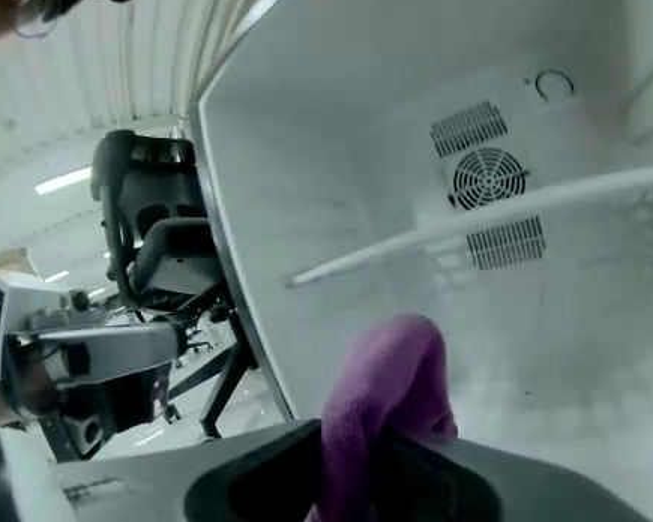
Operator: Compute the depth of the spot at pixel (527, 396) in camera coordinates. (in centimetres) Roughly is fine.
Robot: 19
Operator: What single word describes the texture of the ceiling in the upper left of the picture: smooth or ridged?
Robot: Ridged
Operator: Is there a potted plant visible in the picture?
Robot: No, there is no potted plant visible in the picture.
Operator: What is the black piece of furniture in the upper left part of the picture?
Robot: It is an office chair.
